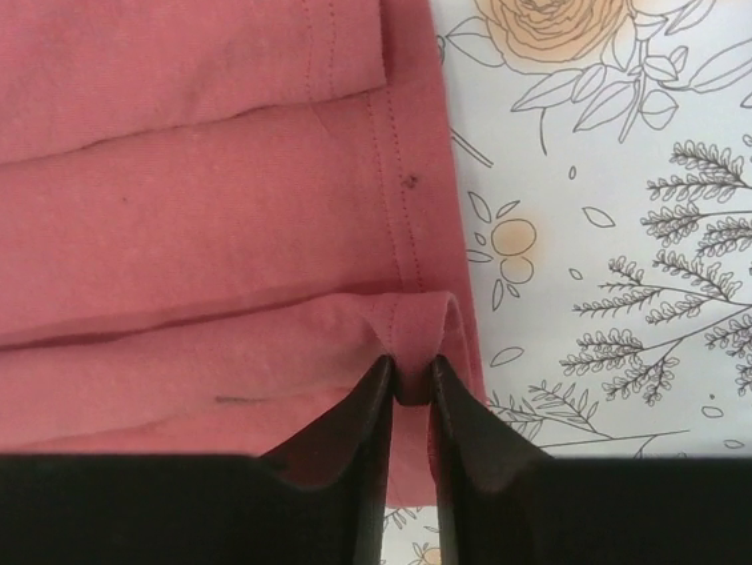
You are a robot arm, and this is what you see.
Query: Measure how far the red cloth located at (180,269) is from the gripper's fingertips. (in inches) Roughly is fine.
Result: Distance from the claw tips to the red cloth located at (180,269) is estimated at 3in.
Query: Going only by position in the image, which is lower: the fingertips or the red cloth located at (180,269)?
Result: In the image, the fingertips appear lower than the red cloth located at (180,269).
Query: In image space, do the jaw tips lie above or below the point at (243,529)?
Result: In the picture, the jaw tips are above the point at (243,529).
